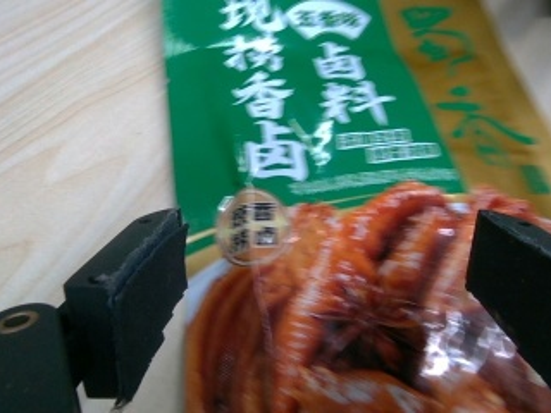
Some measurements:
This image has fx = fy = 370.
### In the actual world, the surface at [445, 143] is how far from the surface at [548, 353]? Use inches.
3.5

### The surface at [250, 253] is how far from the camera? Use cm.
11.5

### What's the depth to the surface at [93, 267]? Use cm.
6.8

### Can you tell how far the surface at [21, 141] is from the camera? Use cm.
14.0

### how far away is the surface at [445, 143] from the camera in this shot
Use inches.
5.4

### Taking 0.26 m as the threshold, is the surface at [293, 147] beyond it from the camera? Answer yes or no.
No.

